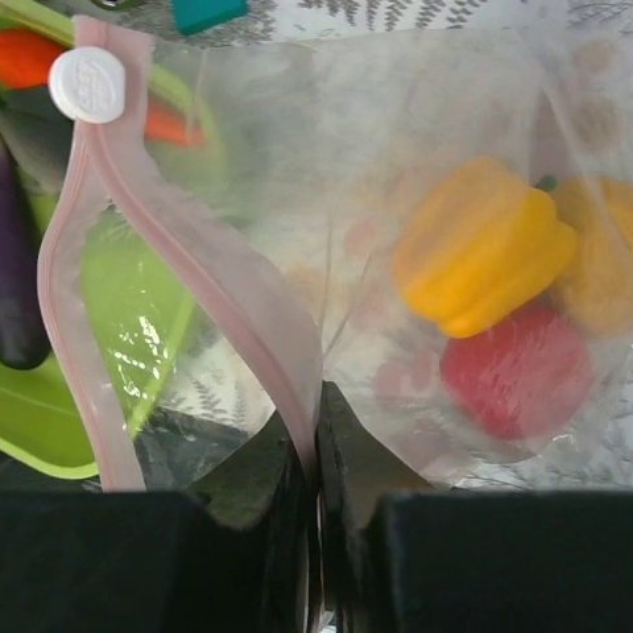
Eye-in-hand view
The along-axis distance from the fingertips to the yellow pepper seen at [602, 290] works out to 14 centimetres.
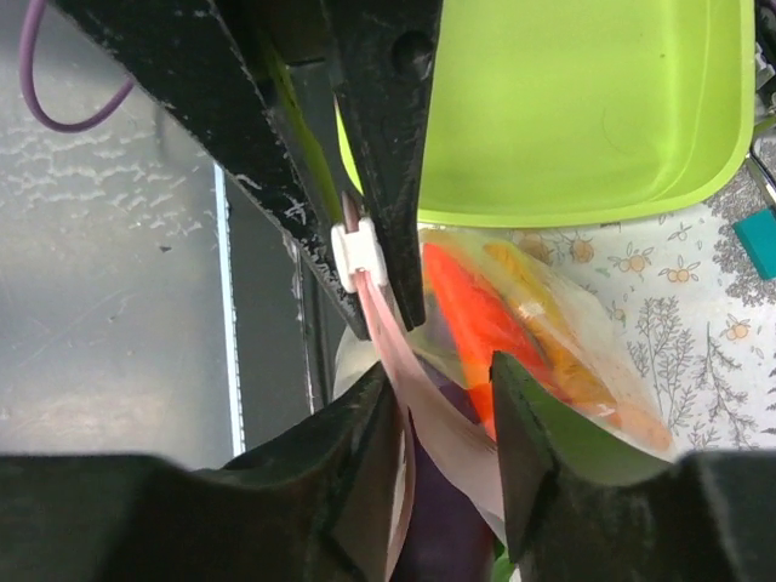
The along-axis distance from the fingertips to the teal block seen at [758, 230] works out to 21 centimetres.
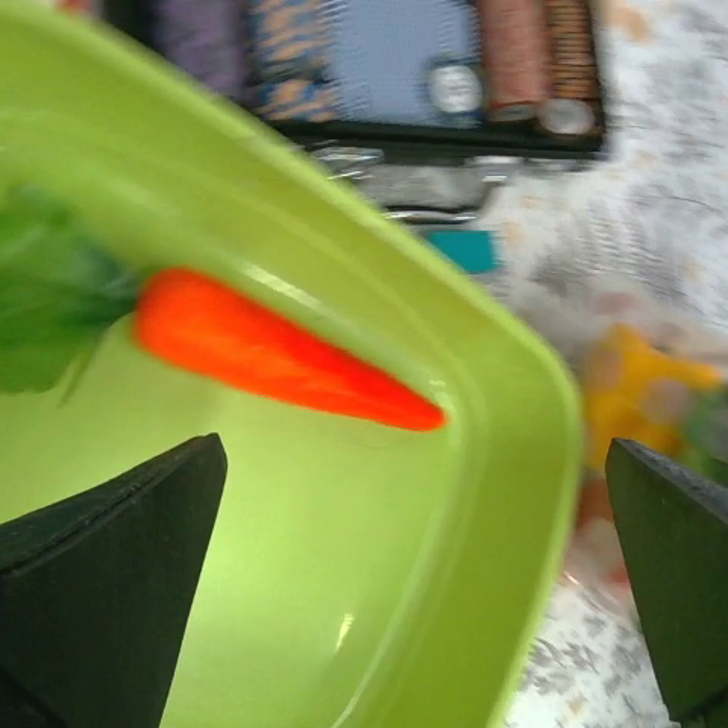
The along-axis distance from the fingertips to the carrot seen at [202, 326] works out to 12 centimetres.
